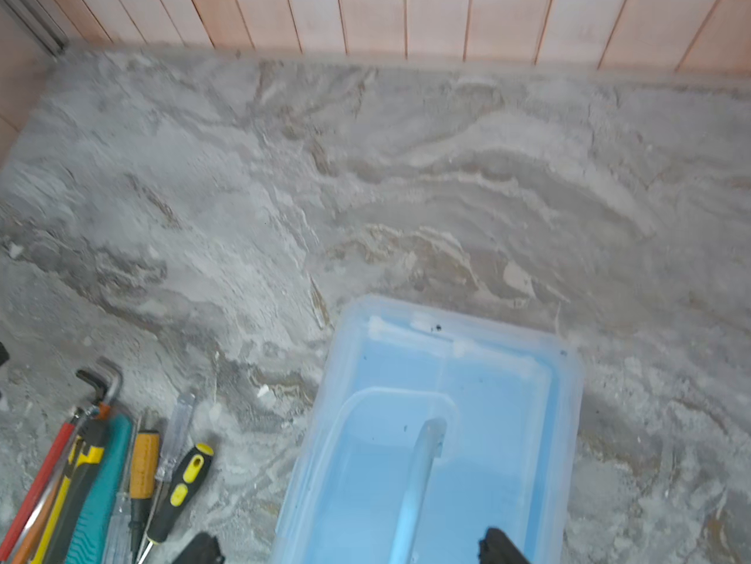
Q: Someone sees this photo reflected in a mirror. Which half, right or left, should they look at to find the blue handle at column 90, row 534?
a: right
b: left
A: a: right
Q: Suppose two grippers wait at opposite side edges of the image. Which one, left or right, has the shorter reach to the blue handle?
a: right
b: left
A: b: left
